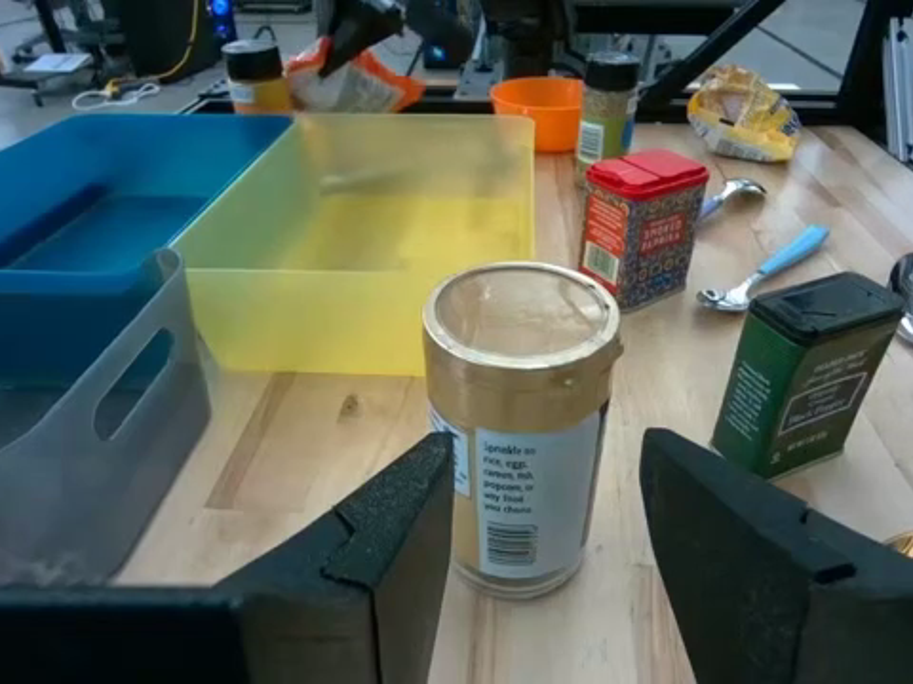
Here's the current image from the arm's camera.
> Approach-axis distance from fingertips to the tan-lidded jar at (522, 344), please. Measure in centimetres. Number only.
6.6
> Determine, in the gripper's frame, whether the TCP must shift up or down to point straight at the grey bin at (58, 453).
down
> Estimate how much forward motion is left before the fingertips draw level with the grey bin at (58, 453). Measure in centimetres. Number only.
7.6
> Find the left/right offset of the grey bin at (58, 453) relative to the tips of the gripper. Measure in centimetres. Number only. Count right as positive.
-15.0
